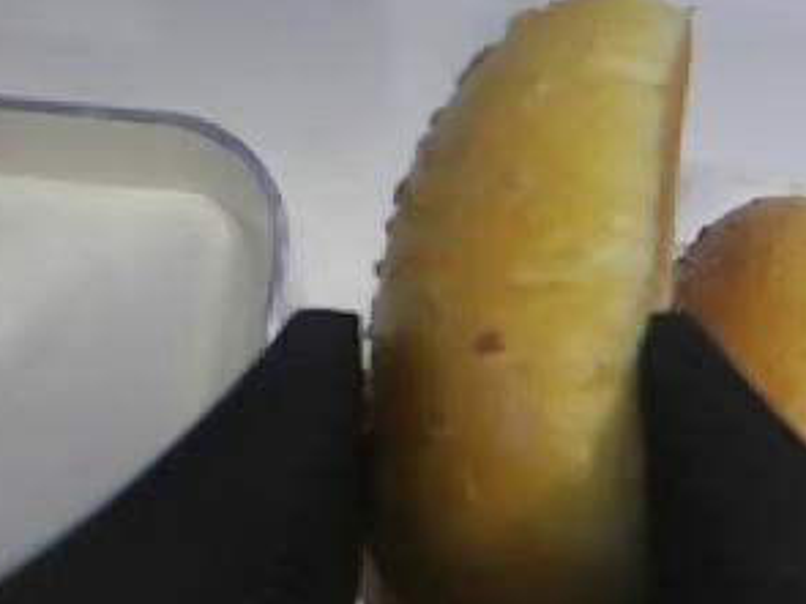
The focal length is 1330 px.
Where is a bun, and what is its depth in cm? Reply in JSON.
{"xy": [534, 230], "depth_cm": 11.0}
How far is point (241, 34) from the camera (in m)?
0.328
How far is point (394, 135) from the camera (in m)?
0.321
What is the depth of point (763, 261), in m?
0.222
